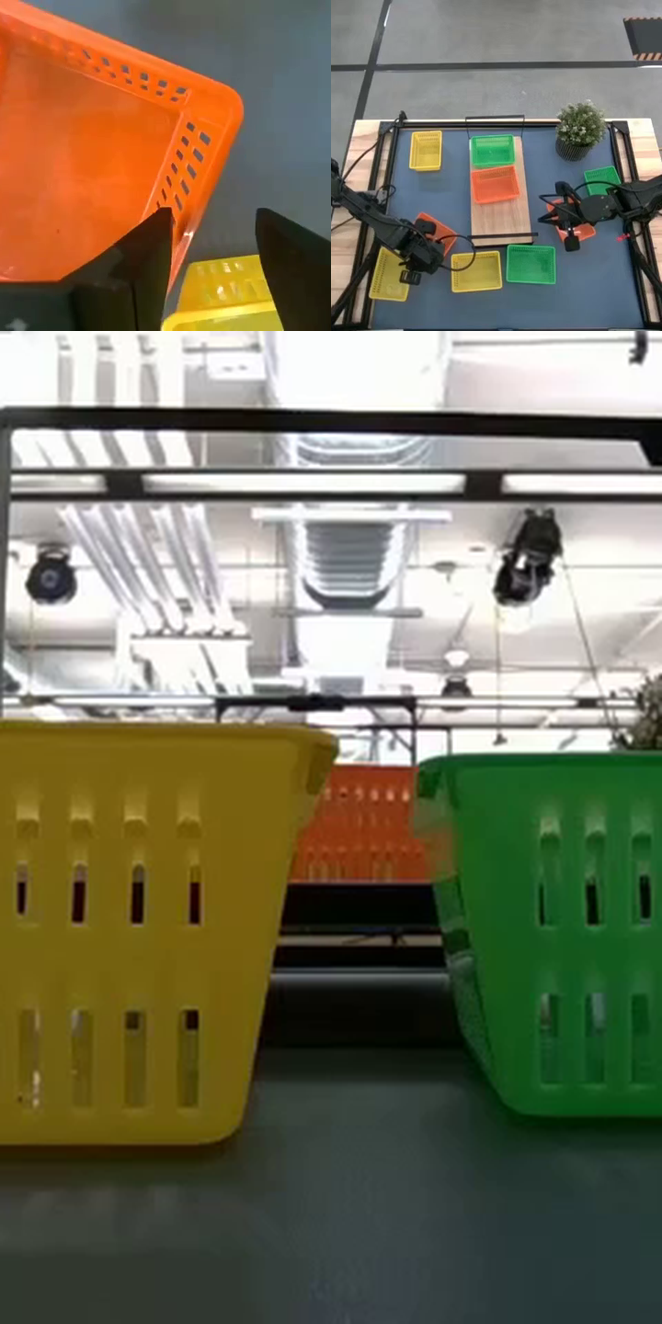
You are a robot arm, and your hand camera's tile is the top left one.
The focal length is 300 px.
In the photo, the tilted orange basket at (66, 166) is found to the left of the gripper.
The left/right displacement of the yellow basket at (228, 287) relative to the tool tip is 0.8 cm to the right.
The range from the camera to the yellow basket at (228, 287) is 13.7 cm.
